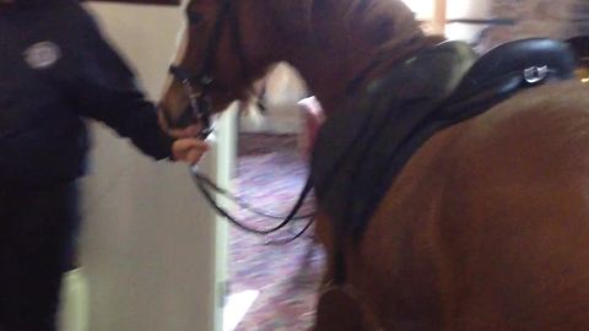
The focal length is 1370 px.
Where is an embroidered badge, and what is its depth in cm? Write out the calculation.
Pixel: (42, 55)
Edge pixels: (25, 59), (60, 50)
Size in the image = sqrt((60 - 25)^2 + (59 - 50)^2) = 36 px
True size: about 10.0 cm
Depth = focal length * true size / size in the image = 1370 * 10.0 / 36 = 380.6 cm
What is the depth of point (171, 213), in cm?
443.0
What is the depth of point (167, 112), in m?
3.686
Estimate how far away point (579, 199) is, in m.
2.898
